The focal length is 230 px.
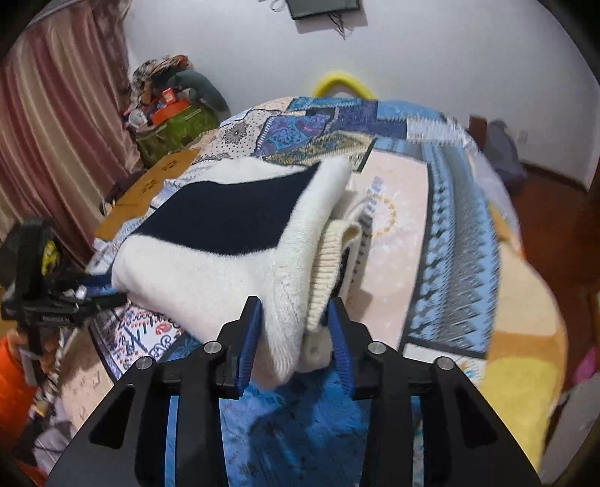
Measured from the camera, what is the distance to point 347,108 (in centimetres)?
58.7

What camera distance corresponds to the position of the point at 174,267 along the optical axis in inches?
6.36

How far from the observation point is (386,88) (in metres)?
1.066

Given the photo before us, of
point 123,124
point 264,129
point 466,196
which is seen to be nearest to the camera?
point 466,196

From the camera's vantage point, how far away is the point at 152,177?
2.605 feet

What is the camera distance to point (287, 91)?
1296 mm

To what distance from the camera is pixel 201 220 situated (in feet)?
0.612

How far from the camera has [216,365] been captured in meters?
0.071

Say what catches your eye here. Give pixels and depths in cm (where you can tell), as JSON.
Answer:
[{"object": "pink curtain", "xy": [56, 131]}, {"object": "ribbed cuff", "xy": [333, 262], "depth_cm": 12.9}, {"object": "patterned blue bedspread", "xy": [450, 232], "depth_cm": 20.0}, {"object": "dark navy band", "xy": [225, 240]}]

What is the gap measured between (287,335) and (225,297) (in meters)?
0.048

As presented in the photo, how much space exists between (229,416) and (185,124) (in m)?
1.714

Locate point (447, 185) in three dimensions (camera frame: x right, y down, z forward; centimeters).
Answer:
(19.4, -7.8, 23.4)

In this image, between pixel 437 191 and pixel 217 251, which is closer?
pixel 217 251

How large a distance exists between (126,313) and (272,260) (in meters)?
0.199

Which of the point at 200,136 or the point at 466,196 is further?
the point at 200,136

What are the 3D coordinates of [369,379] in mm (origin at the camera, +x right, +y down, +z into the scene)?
(26, 44, 65)

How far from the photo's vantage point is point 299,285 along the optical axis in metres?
0.117

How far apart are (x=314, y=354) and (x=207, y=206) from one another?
15.4 cm
